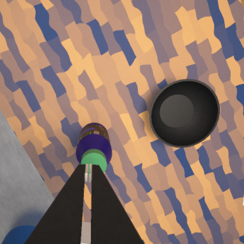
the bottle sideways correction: Right by 0.2 inches.
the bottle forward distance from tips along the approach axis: 2.7 inches.
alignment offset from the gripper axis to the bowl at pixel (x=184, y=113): Right by 6.1 inches and up by 0.5 inches.
